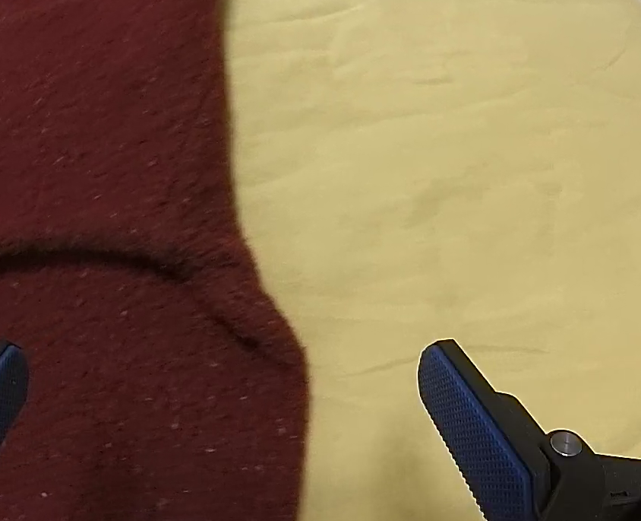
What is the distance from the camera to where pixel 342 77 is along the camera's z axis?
23.2 centimetres

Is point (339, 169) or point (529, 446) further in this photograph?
point (339, 169)

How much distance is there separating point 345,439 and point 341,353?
35mm

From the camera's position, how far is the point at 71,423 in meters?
0.16

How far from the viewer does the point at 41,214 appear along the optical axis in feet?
0.56

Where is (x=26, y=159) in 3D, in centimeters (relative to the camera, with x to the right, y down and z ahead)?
(-13.1, -4.4, 17.8)

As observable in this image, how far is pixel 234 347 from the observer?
0.18 meters

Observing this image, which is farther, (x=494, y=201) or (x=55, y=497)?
(x=494, y=201)

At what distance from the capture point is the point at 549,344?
205 mm

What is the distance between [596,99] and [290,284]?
0.793ft

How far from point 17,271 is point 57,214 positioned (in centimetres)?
3.3

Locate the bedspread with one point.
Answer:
(464, 142)

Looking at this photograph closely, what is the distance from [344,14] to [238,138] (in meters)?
0.11

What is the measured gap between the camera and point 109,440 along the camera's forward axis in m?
0.16

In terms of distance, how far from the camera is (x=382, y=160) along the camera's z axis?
0.22 metres

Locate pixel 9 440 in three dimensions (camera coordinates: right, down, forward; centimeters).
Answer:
(-12.2, 7.9, 15.2)

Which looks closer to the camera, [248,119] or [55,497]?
[55,497]

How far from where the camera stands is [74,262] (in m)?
0.18
